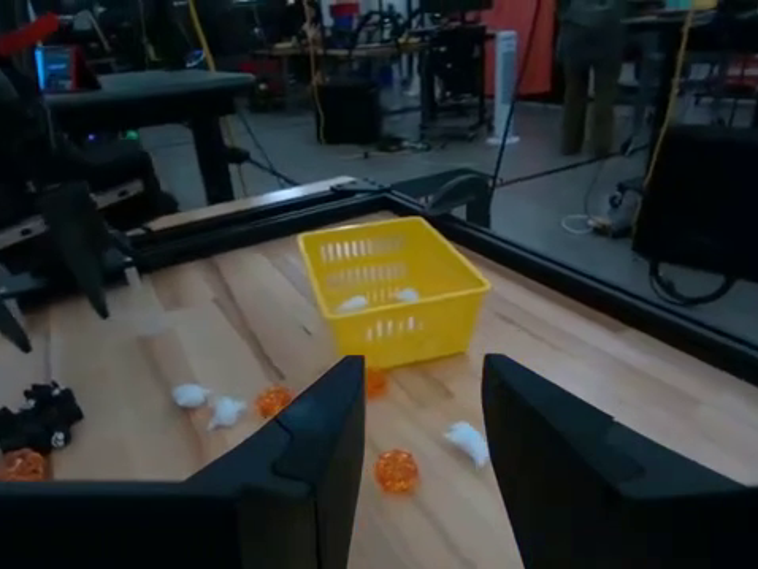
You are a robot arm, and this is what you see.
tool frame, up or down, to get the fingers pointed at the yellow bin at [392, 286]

The gripper should go down.

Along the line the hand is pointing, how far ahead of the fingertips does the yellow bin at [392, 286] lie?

Close to 0.338 metres.

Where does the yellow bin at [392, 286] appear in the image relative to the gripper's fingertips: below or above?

In the image, the yellow bin at [392, 286] is above the gripper's fingertips.

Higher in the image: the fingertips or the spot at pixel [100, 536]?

The fingertips are higher in the image.

